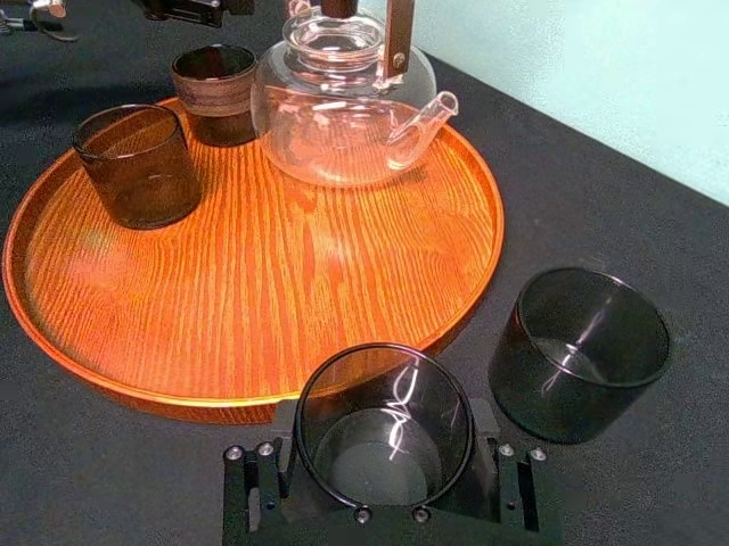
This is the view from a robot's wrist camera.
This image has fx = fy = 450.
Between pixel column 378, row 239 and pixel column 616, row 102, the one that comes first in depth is pixel column 378, row 239.
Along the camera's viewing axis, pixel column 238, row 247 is 301 mm out.
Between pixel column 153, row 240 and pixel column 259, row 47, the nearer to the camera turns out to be pixel column 153, row 240.
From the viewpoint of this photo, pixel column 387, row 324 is 260 mm away.
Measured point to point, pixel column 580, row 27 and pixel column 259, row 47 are 356 mm apart.
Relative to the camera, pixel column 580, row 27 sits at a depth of 374 mm.
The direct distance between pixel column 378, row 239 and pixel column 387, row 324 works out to 72 mm.
